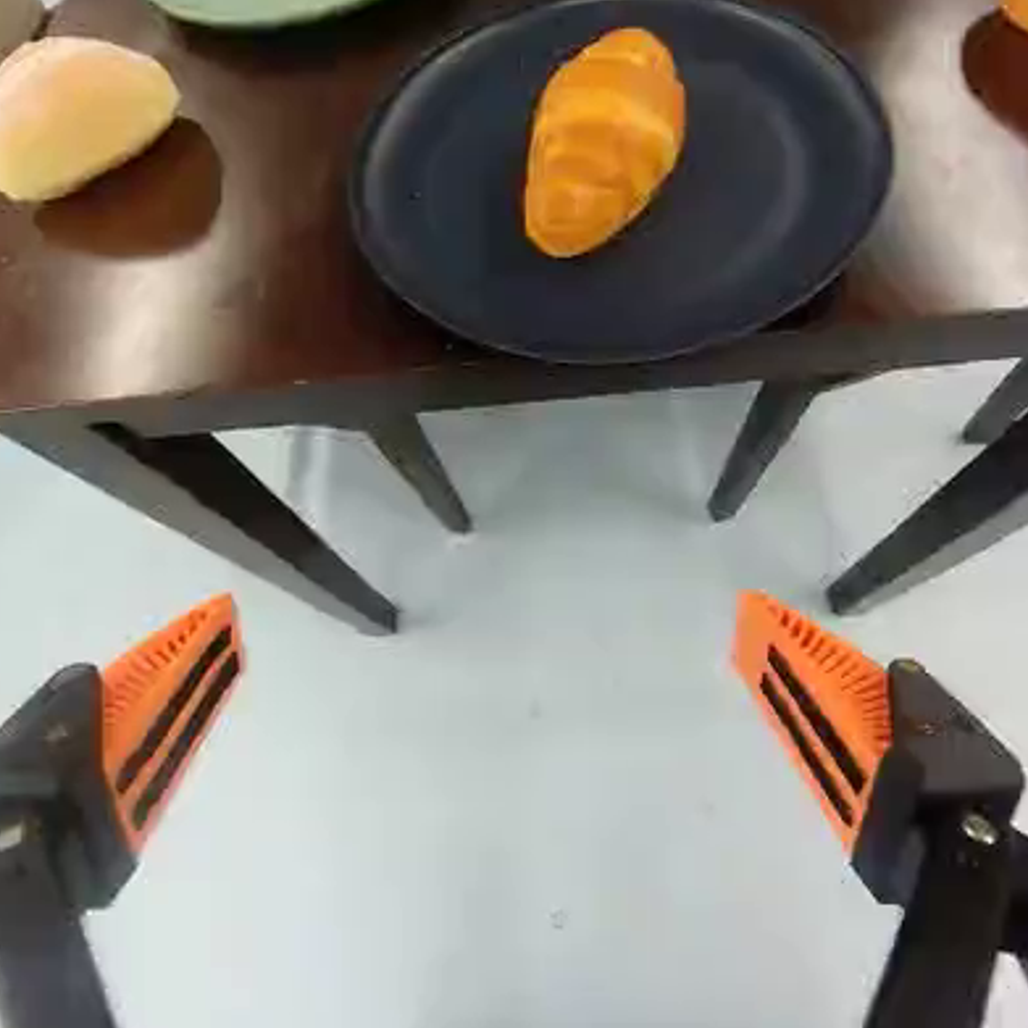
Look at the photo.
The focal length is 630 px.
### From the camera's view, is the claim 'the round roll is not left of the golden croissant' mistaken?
yes

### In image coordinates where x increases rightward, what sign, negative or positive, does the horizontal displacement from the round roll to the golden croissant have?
positive

